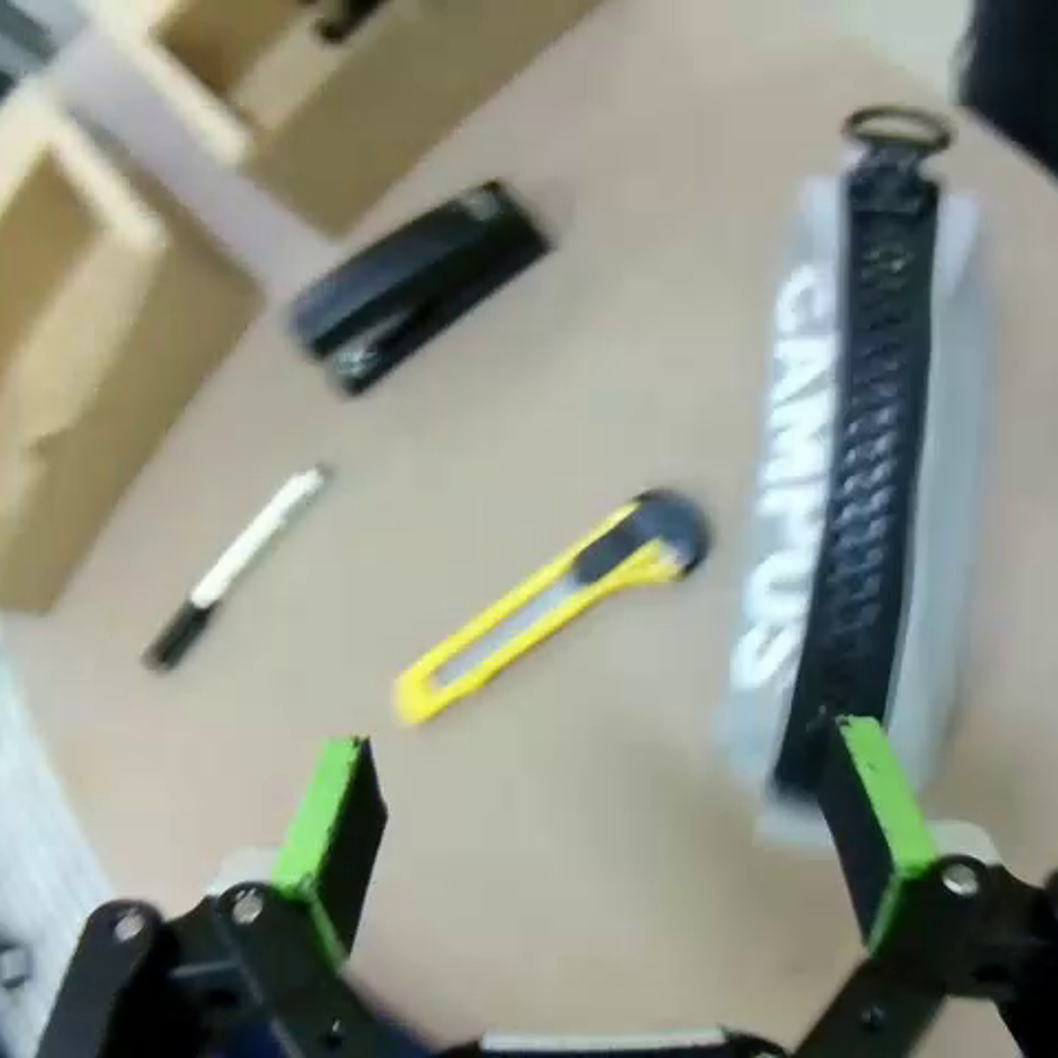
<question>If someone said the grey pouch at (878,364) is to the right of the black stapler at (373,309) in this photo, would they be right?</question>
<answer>Yes.</answer>
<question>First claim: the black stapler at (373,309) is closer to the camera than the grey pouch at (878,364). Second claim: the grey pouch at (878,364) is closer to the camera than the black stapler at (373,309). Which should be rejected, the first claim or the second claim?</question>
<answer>The first claim.</answer>
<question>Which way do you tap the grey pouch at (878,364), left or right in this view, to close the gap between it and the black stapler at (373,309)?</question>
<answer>Left.</answer>
